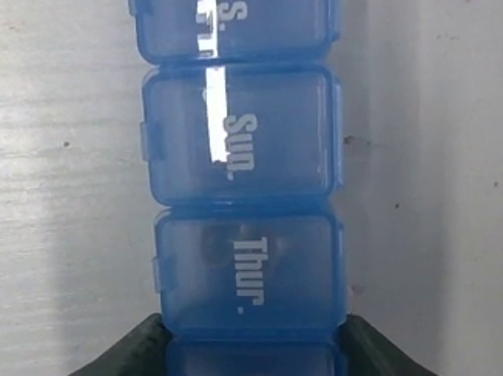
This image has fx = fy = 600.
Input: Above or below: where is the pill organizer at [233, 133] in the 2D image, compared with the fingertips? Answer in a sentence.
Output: The pill organizer at [233, 133] appears above the fingertips in the 2D image.
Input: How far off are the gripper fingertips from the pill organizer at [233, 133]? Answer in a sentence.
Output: The gap between the jaw tips and the pill organizer at [233, 133] is about 5.2 cm.
